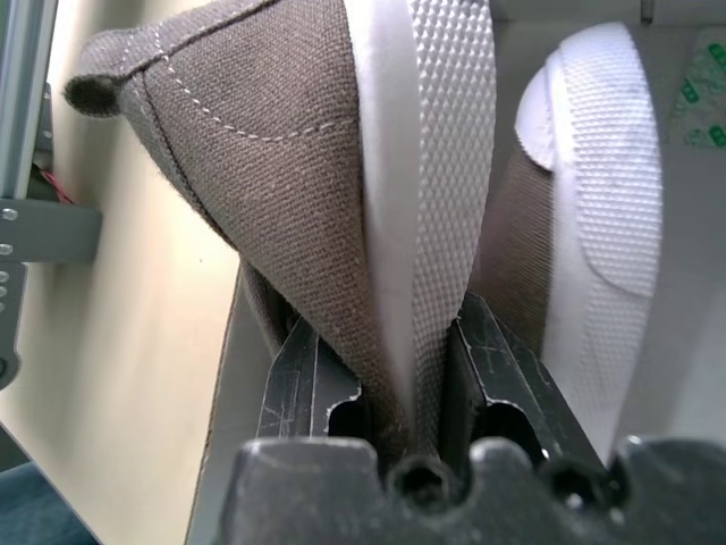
[INFO] depth to the surface at (548, 209): 3.5 in
[INFO] depth to the surface at (318, 49): 2.5 in
[INFO] depth to the surface at (418, 374): 2.7 in
